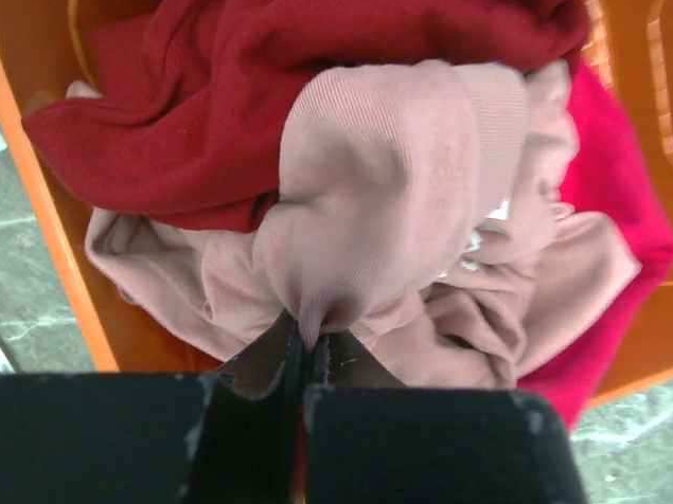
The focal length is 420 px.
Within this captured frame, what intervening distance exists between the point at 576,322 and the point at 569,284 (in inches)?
0.69

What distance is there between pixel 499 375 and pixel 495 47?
124mm

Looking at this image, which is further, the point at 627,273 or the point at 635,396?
the point at 635,396

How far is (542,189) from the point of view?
15.7cm

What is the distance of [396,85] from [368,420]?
3.47 inches

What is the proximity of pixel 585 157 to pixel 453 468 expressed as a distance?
0.954 feet

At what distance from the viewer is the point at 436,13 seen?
11.4cm

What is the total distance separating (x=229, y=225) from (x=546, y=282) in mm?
147

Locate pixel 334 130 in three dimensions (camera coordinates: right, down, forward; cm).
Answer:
(-0.1, -3.0, 10.2)

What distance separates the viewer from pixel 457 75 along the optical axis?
0.106 metres

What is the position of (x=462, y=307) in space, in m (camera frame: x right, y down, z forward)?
(0.054, 0.024, 0.178)

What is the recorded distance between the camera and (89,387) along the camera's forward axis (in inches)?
1.28

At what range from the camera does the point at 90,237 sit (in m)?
0.156

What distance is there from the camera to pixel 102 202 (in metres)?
0.121

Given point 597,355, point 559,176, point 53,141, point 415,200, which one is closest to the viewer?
point 415,200

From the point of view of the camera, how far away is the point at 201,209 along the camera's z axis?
13.3 cm

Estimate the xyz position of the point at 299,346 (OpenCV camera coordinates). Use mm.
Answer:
(-9, 22, 96)

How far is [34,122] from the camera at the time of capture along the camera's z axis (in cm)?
12.6

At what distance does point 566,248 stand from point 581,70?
0.130 m

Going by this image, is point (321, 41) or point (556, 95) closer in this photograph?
point (321, 41)

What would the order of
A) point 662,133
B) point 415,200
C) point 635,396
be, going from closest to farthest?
point 415,200 → point 662,133 → point 635,396

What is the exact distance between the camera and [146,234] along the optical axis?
7.18 inches
